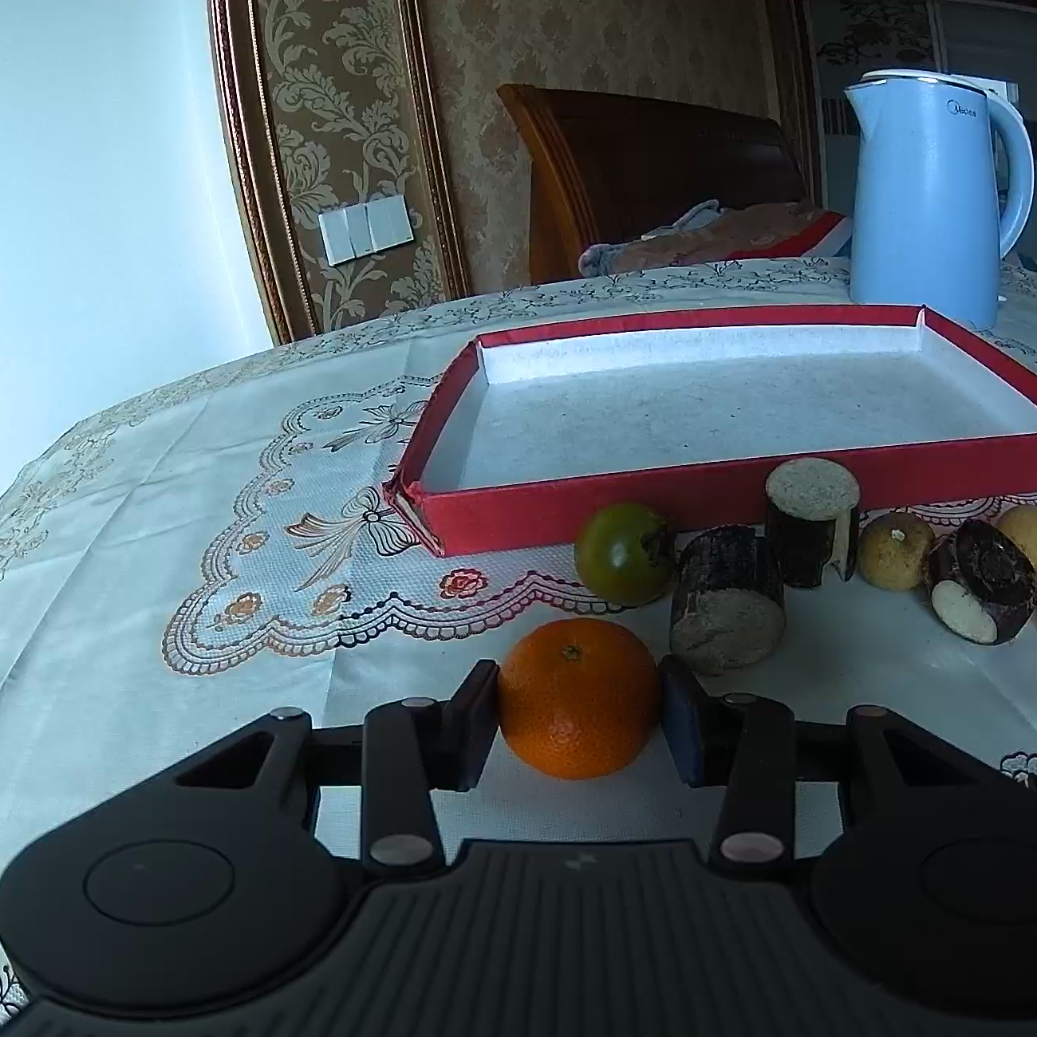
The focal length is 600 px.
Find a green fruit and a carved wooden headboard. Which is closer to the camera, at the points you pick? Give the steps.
Green fruit: pixel (626, 542), depth ≈ 18.7 cm
Carved wooden headboard: pixel (617, 167), depth ≈ 125.3 cm
Depths: 18.7 < 125.3
Closer to the camera: green fruit
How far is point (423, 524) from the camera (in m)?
0.219
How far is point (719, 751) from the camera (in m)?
0.097
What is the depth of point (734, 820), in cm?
6.6
